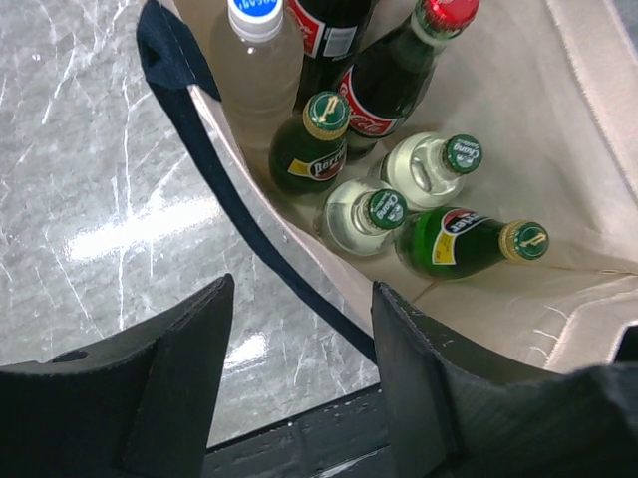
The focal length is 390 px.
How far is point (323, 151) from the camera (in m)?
0.274
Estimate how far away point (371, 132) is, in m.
0.309
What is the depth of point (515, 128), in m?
0.276
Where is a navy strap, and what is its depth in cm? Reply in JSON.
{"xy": [173, 64], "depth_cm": 15.4}
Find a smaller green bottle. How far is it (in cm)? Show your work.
Position in the image: (444, 243)
Edges: (472, 211), (472, 274)
Span in the image = 274 - 211 = 63 px
Actual span ≈ 5.0 cm
Distance = focal length * actual span / span in the image = 390 * 5.0 / 63 = 31.0 cm
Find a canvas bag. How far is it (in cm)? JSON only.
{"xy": [536, 80], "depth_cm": 24.1}
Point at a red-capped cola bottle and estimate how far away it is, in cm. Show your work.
Position in the image: (384, 85)
Edges: (368, 46), (426, 89)
Span in the image = sqrt((426 - 368)^2 + (89 - 46)^2) = 72 px
Actual span ≈ 4.7 cm
Distance = focal length * actual span / span in the image = 390 * 4.7 / 72 = 25.5 cm
